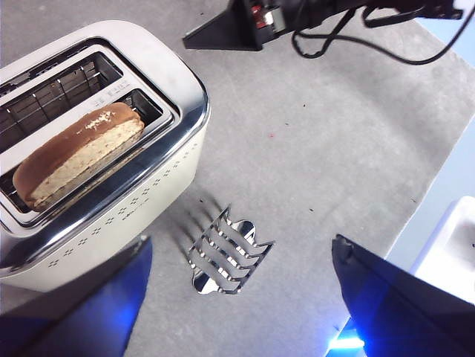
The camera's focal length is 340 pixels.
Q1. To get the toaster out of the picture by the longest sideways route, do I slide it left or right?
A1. right

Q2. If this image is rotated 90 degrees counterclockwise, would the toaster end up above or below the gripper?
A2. below

